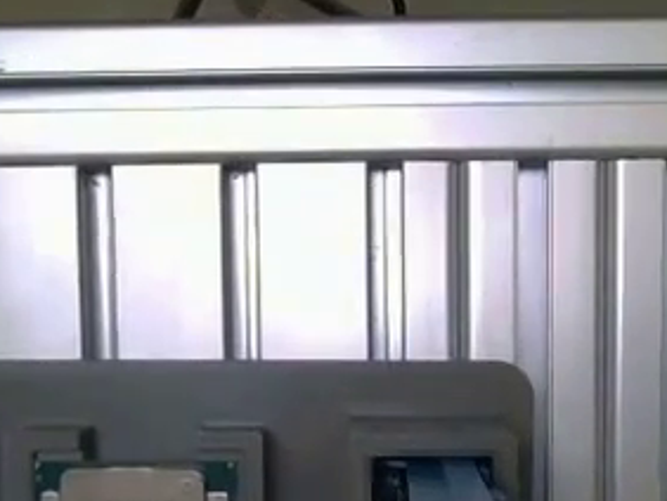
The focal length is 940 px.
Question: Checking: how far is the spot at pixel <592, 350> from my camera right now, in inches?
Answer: 10 inches.

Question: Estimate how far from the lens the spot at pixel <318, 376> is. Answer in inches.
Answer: 10 inches.

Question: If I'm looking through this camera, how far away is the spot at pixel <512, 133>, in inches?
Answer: 10 inches.

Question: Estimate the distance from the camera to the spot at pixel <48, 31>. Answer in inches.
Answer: 10 inches.

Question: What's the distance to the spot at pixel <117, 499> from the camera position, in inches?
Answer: 9 inches.

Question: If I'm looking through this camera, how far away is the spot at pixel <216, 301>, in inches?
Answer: 10 inches.

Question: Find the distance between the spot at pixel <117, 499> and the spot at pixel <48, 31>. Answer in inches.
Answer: 5 inches.

